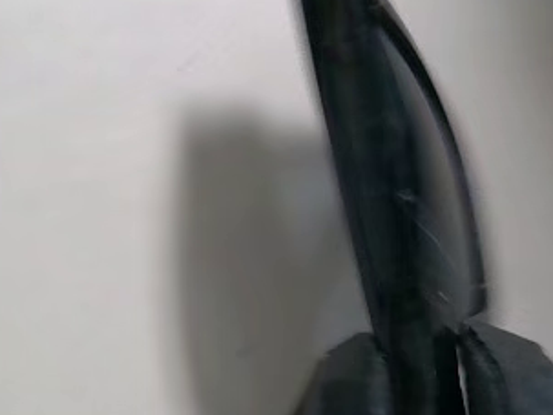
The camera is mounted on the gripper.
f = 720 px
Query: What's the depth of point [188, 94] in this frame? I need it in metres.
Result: 0.142 m.
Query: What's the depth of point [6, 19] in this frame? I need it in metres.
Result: 0.143 m.
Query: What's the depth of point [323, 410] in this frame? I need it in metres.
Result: 0.073 m.
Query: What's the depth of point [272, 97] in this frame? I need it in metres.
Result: 0.146 m.
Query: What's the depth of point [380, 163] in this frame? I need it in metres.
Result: 0.104 m.
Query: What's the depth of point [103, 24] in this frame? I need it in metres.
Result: 0.147 m.
